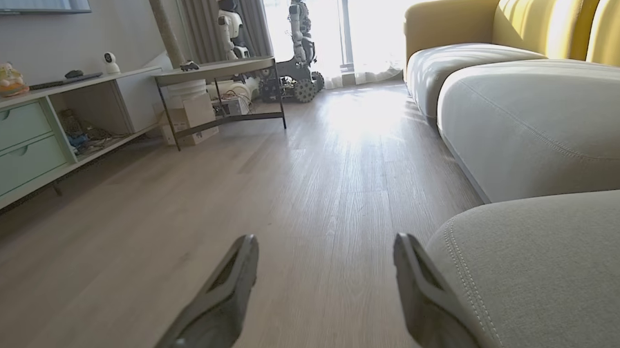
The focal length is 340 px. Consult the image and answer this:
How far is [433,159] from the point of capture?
1.504m

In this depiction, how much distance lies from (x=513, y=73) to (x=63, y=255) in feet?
5.461

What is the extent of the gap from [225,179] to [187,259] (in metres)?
0.629

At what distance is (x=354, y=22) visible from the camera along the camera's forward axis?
3611mm

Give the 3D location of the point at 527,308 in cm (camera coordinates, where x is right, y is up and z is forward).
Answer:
(18.5, -11.5, 28.0)

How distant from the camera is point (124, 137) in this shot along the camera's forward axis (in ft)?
6.702

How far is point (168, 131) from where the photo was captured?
2303mm

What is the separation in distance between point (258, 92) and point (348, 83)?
3.086 ft

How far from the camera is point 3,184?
1.393 metres

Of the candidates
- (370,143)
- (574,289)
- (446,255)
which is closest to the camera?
(574,289)

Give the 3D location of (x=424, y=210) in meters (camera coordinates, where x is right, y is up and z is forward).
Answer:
(0.374, -0.123, 1.110)

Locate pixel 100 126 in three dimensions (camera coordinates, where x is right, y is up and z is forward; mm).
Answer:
(-1243, 282, 2091)

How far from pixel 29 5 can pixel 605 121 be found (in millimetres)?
2546

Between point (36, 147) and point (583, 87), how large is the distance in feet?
6.581

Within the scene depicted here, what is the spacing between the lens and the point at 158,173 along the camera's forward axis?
1.916 m

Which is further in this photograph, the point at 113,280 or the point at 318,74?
the point at 318,74

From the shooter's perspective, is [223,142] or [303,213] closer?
[303,213]

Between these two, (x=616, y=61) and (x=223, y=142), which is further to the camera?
(x=223, y=142)

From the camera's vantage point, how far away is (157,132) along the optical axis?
8.365 ft

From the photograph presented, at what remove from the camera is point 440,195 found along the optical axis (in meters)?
1.183

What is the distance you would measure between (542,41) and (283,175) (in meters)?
1.454

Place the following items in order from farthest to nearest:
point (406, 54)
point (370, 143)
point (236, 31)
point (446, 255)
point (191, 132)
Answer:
point (236, 31) → point (406, 54) → point (191, 132) → point (370, 143) → point (446, 255)

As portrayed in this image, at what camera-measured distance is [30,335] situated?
2.843 ft
